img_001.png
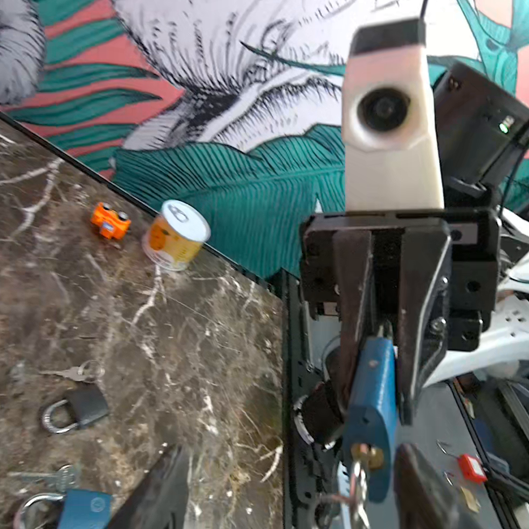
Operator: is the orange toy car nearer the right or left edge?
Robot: left
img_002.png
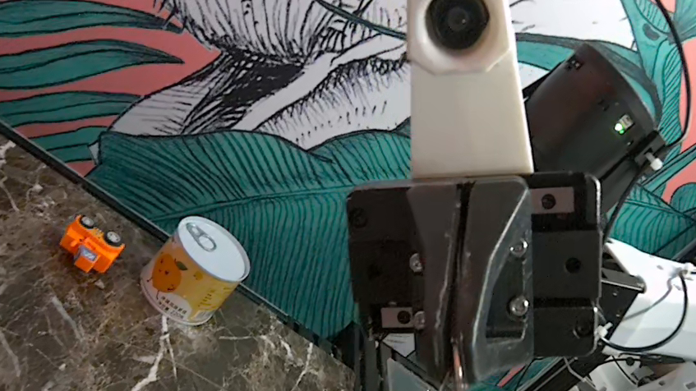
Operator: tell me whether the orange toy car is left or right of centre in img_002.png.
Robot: left
